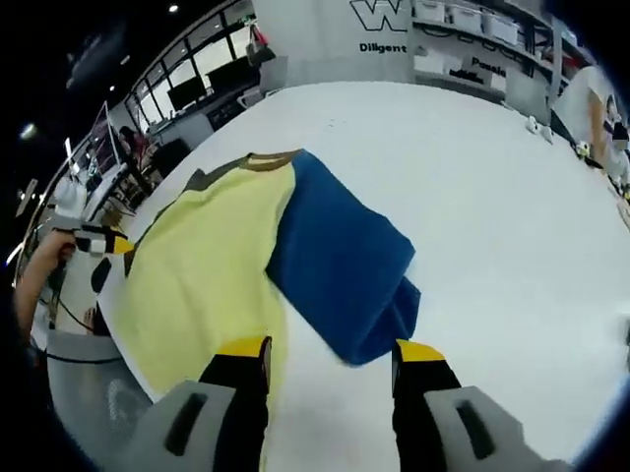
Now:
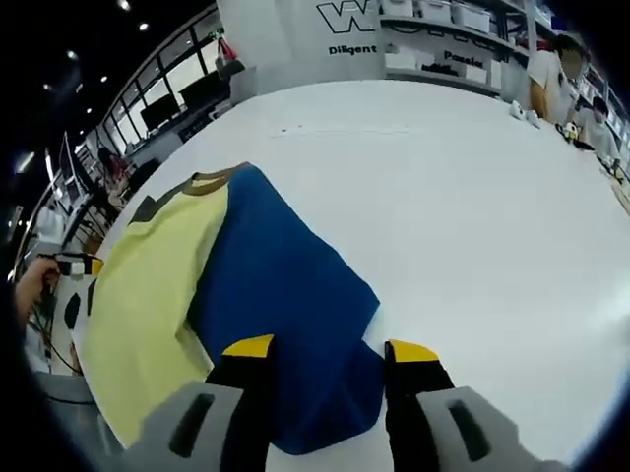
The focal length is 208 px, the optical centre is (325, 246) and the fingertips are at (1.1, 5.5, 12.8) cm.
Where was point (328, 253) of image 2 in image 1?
[380, 220]
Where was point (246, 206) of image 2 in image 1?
[309, 182]
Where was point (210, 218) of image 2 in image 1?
[283, 188]
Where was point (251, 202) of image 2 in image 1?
[313, 180]
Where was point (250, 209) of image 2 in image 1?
[313, 186]
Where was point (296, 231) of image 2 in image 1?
[354, 205]
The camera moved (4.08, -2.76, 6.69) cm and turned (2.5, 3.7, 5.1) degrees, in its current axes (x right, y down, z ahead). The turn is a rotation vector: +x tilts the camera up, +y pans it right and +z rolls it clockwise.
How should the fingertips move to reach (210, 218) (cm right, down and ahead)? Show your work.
Same point in image 1: (283, 188)
Lens distortion: too large to triangulate
Depth ≈ 21.1 cm
Right of the camera ≈ -13.3 cm
Down from the camera ≈ -3.2 cm
Offset = (right, down, depth) − fingertips = (-13.3, -3.2, 21.1) − (1.1, 5.5, 12.8) = (-14.4, -8.7, 8.3) cm
If I closed now, would that point be between the fingertips? no
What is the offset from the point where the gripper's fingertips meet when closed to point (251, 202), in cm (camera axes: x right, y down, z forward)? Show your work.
Same point in image 1: (313, 180)
Lens distortion: too large to triangulate
Depth ≈ 21.2 cm
Right of the camera ≈ -8.1 cm
Down from the camera ≈ -4.8 cm
Offset = (right, down, depth) − fingertips = (-8.1, -4.8, 21.2) − (1.1, 5.5, 12.8) = (-9.2, -10.3, 8.4) cm
If I closed now, would that point be between the fingertips? no
